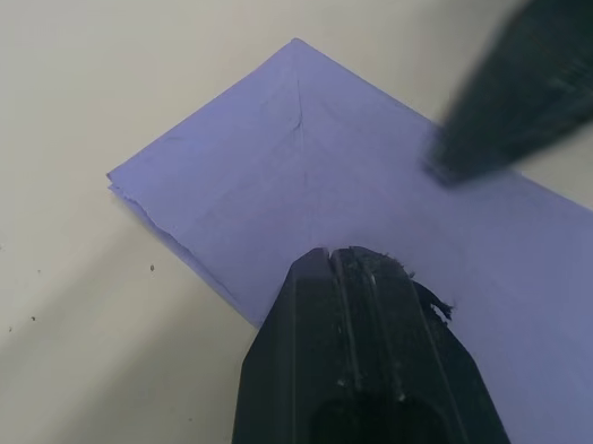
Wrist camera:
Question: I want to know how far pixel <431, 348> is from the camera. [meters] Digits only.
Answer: 0.062

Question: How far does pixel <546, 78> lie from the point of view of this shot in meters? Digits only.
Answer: 0.088

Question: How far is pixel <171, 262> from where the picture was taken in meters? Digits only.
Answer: 0.100

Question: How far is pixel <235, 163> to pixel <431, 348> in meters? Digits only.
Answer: 0.069

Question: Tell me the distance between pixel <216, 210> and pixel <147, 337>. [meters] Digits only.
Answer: 0.032

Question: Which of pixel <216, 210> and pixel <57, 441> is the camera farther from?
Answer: pixel <216, 210>

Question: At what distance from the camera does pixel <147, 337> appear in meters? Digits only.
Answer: 0.093

